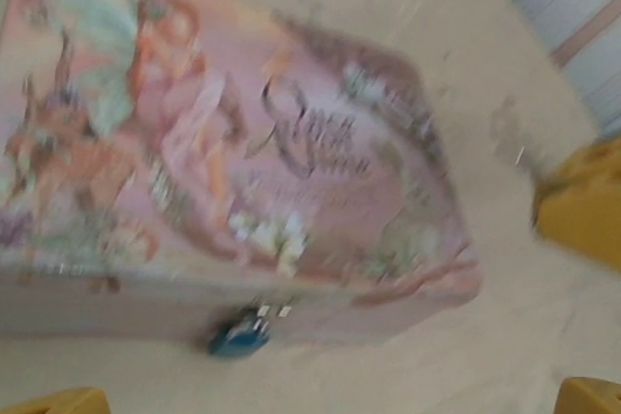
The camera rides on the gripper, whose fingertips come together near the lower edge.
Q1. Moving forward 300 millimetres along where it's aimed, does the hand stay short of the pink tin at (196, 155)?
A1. No.

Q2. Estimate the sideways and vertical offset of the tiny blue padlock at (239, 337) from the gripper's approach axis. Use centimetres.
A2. Left: 4.2 centimetres, then down: 9.6 centimetres.

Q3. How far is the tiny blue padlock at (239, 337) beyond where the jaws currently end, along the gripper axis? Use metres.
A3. About 0.135 metres.

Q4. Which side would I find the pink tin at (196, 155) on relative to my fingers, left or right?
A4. Left.

